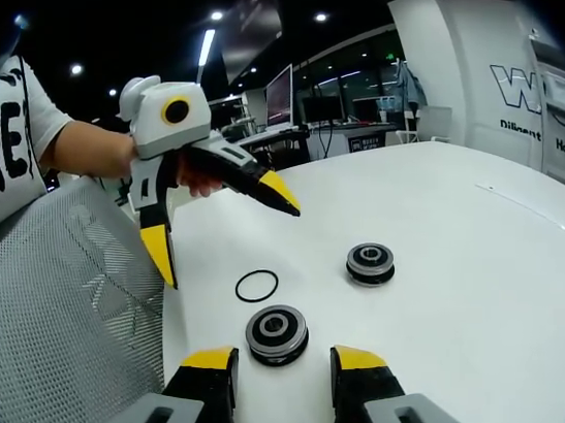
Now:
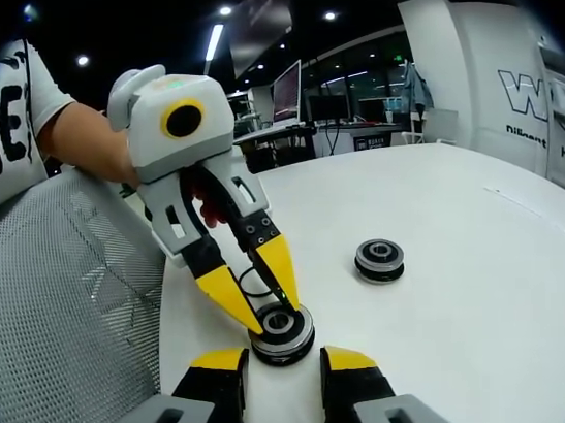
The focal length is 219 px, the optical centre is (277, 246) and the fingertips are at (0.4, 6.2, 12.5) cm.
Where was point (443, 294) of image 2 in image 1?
[434, 293]
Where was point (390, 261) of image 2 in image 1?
[381, 264]
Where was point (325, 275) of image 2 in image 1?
[318, 280]
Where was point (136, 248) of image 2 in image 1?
[134, 254]
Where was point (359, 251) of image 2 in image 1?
[350, 255]
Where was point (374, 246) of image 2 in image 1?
[364, 250]
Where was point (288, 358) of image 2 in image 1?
[284, 358]
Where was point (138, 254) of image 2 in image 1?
[136, 261]
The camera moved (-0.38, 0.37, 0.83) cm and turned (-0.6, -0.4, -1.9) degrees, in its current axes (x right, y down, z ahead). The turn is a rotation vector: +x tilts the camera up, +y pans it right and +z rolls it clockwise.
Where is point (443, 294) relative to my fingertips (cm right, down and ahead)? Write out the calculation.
Match in image 1: (434, 293)
Lens distortion: too large to triangulate
Depth by eye ≈ 13.3 cm
Right of the camera ≈ 13.1 cm
Down from the camera ≈ 3.8 cm
From the fingertips = (right, down, depth) − fingertips = (13.1, 3.8, 13.3) − (0.4, 6.2, 12.5) = (12.7, -2.4, 0.8) cm
Between the fingers? no
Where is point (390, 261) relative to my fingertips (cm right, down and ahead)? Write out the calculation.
Match in image 1: (381, 264)
Lens distortion: too large to triangulate
Depth by eye ≈ 15.7 cm
Right of the camera ≈ 9.0 cm
Down from the camera ≈ 1.2 cm
From the fingertips = (right, down, depth) − fingertips = (9.0, 1.2, 15.7) − (0.4, 6.2, 12.5) = (8.6, -5.0, 3.2) cm
Between the fingers? no
